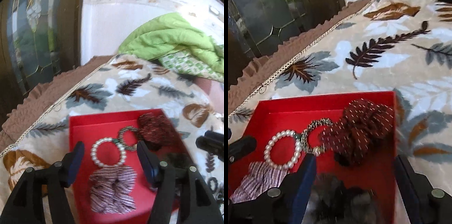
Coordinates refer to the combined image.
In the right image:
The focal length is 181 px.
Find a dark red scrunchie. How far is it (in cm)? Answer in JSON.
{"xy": [358, 135], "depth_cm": 19.8}
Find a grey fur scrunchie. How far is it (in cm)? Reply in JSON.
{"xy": [340, 213], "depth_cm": 14.2}
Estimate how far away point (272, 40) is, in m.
0.712
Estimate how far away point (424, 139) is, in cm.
22.7
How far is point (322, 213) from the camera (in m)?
0.146
